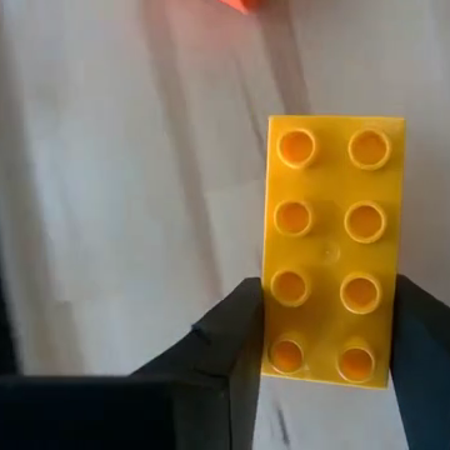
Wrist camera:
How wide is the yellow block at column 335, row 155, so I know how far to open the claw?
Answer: 3.0 cm
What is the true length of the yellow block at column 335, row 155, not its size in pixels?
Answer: 6.0 cm
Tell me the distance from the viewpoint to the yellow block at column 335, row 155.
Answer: 9.0 cm
